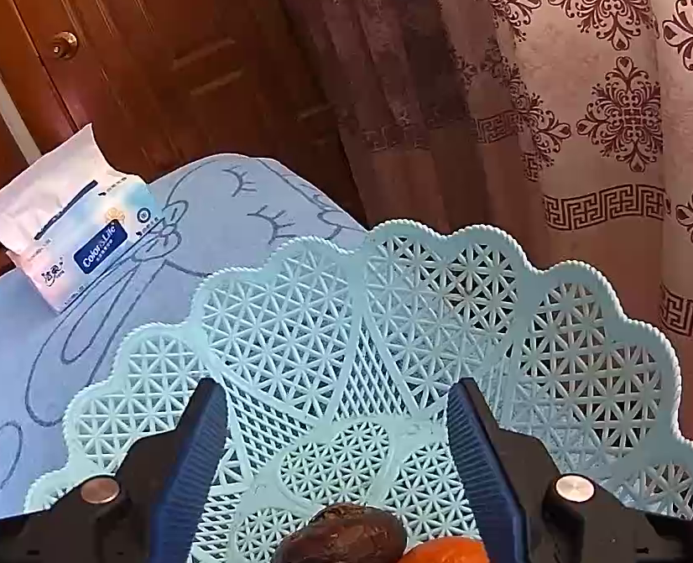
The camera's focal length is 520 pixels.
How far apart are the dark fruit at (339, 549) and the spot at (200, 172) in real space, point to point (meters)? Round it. About 0.40 meters.
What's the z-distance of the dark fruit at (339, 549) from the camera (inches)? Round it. About 5 inches.
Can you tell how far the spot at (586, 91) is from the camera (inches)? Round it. About 20 inches.
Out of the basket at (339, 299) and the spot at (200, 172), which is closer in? The basket at (339, 299).
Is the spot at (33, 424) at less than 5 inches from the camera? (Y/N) N.
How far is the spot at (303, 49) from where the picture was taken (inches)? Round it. About 48 inches.
